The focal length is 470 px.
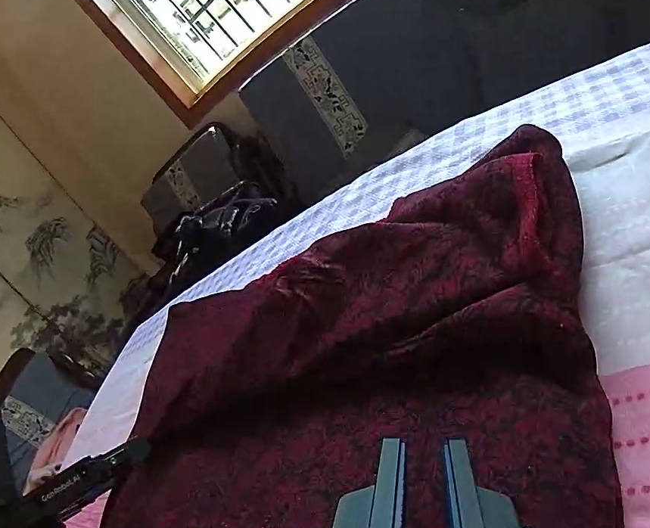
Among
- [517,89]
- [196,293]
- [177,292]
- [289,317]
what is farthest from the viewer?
[177,292]

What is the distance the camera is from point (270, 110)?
1.414 m

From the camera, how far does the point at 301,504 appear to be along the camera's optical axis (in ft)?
0.681

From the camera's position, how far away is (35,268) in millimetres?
1835

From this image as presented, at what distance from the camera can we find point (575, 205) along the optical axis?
22.3 centimetres

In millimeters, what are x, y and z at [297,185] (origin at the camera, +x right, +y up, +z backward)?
(-95, 254, -1509)

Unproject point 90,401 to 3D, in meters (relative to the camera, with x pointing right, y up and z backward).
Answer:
(-0.884, -0.456, -1.514)

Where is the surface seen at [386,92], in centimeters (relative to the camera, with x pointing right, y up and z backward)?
(14.9, 47.2, -121.7)

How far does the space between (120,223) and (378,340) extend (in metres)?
2.167

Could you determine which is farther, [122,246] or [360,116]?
[122,246]

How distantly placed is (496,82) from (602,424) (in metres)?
1.016

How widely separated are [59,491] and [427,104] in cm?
116.9

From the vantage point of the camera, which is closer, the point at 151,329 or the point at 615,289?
the point at 615,289

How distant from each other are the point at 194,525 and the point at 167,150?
72.05 inches

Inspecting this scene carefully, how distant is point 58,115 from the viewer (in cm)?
188.6

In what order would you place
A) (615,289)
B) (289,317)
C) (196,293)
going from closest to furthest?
1. (615,289)
2. (289,317)
3. (196,293)

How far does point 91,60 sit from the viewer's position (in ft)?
5.461

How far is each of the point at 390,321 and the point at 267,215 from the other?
3.385 ft

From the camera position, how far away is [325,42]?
1226mm

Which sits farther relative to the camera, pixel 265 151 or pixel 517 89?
pixel 265 151

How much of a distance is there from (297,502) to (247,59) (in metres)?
1.547

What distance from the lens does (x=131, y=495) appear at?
341 millimetres

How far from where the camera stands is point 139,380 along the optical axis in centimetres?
62.2
